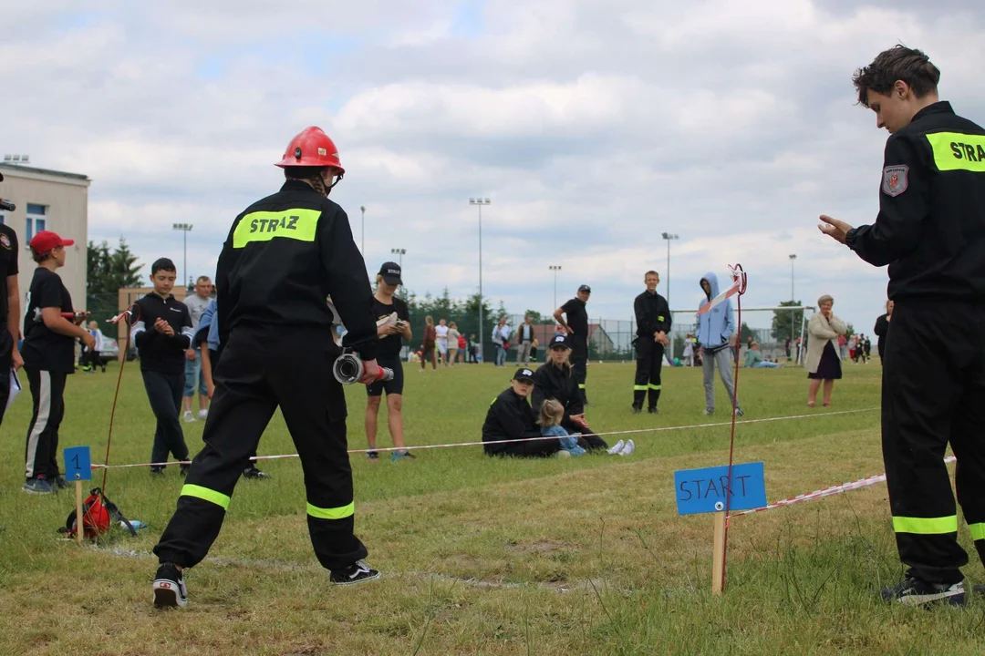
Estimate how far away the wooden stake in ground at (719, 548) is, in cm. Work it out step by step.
Edge pixels: (720, 511), (717, 595)
True span ≈ 35.2 cm
Span in the image = √((720 − 717)² + (595 − 511)²) = 84 px
Focal length ≈ 980 px
Distance from the camera = focal length × true span ÷ span in the image = 980 × 35.2 ÷ 84 = 410.7 cm
